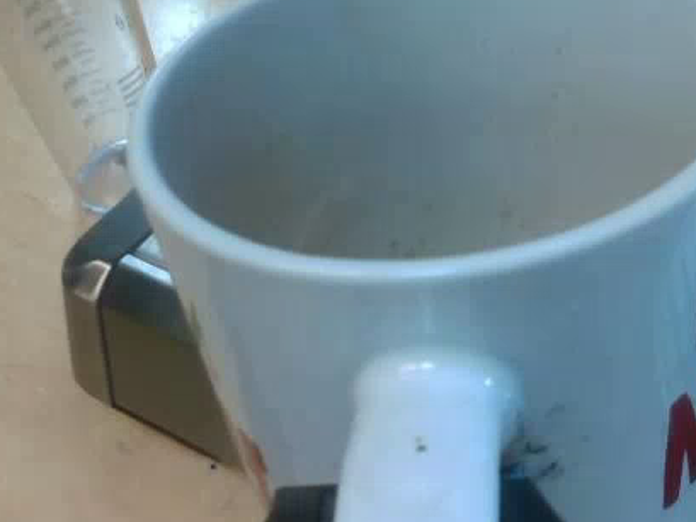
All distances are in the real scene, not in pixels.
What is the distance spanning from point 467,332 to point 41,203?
0.974ft

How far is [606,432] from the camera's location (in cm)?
12.7

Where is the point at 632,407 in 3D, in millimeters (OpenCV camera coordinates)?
(35, 18, 127)

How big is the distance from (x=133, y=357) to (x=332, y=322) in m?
0.166

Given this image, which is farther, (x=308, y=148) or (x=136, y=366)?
(x=136, y=366)

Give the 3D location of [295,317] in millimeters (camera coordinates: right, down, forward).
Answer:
(-6, 6, 117)

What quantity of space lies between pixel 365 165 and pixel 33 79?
0.180 metres

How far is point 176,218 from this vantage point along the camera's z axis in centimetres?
12.4

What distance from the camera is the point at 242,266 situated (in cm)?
11.7

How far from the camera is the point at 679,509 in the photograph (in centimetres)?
15.3

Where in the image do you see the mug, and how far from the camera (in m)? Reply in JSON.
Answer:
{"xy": [439, 147], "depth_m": 0.182}

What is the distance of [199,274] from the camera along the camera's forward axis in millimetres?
125

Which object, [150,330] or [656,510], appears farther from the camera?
[150,330]

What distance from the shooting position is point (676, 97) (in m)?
0.152

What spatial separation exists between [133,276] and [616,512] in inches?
6.26

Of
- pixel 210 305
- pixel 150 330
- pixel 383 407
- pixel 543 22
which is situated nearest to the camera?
pixel 383 407

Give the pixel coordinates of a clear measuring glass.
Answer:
[46,28]

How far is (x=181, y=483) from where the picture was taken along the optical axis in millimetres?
287

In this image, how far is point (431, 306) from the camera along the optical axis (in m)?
0.110
